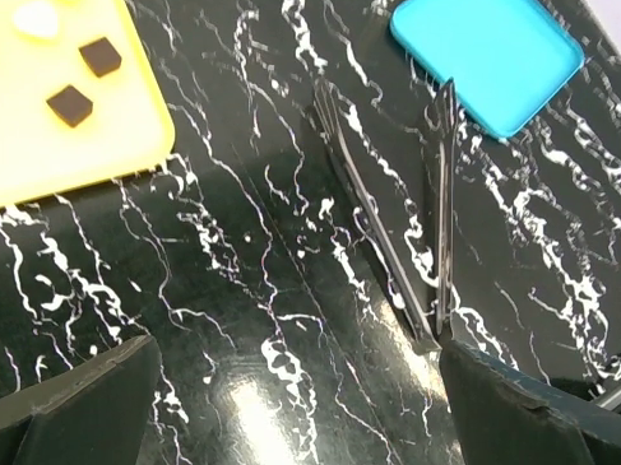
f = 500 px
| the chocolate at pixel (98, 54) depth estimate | 0.423 meters. |
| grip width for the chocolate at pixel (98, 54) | 0.028 meters. |
